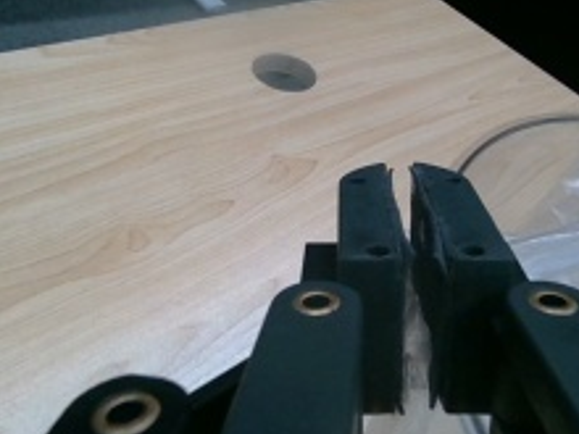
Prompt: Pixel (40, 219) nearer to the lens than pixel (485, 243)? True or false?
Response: False

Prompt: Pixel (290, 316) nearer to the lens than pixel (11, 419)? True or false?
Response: True

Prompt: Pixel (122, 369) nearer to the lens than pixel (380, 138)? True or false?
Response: True

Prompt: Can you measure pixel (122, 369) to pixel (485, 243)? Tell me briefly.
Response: Straight line: 210 mm.

